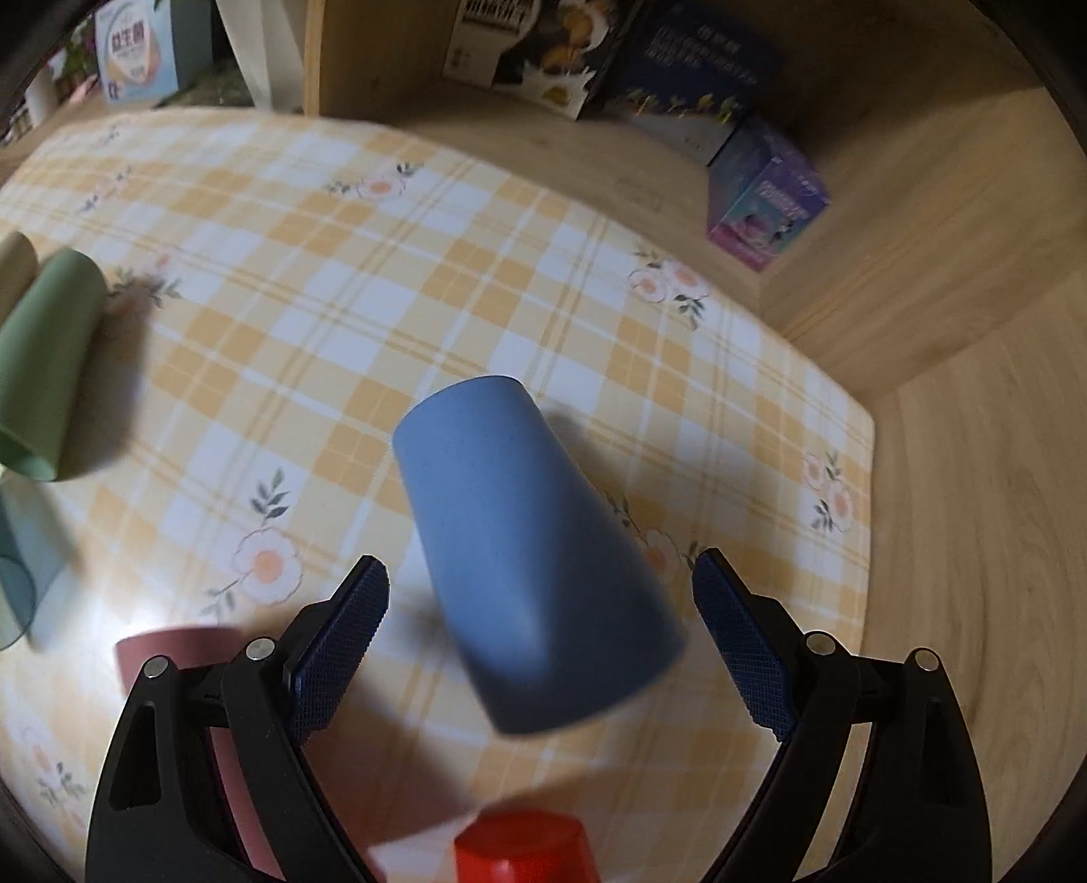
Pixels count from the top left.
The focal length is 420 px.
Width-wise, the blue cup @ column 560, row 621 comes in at 0.058 meters.
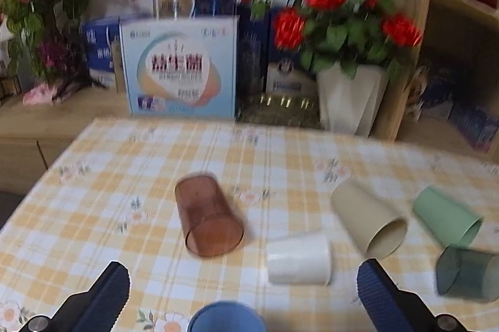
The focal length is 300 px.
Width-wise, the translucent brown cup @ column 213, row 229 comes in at 0.059 meters.
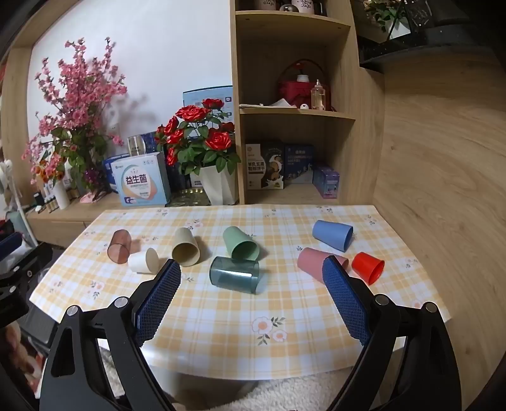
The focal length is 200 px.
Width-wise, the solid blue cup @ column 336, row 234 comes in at 0.064 meters.
